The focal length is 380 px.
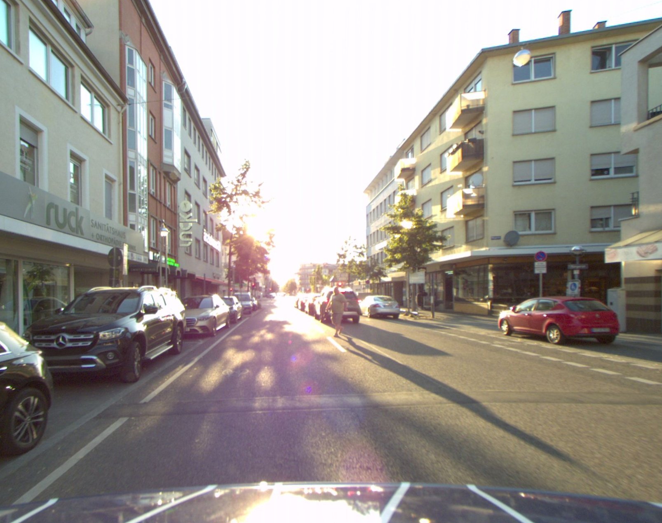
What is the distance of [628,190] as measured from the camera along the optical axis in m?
24.3

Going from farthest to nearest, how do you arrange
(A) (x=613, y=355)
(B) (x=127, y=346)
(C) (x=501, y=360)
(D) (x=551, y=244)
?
1. (D) (x=551, y=244)
2. (A) (x=613, y=355)
3. (C) (x=501, y=360)
4. (B) (x=127, y=346)

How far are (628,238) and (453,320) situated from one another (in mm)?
8971

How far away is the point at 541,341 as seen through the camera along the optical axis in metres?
14.0

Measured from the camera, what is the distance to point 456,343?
12.5 metres

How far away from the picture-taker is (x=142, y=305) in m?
7.36

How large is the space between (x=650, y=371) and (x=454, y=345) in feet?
13.8

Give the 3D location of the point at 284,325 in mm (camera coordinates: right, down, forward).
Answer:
(-2309, 3069, 17565)

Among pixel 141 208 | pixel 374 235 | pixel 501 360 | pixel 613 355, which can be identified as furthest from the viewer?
pixel 374 235

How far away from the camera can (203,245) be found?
32700 mm

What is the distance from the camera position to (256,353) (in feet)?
32.2

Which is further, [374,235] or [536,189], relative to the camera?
[374,235]

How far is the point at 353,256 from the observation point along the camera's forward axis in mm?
46399

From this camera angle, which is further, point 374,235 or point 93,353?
point 374,235

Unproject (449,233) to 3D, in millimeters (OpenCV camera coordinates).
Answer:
(8816, -2046, 30843)

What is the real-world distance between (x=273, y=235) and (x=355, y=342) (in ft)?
51.1

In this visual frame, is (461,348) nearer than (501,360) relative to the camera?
No

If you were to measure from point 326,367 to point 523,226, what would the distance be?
2101 centimetres

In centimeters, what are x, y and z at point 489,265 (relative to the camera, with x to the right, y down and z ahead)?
(954, 37, 2486)

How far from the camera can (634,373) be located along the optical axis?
873 centimetres

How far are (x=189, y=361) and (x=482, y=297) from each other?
983 inches

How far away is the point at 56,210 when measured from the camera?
8.80 m

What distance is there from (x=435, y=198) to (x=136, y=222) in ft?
80.2
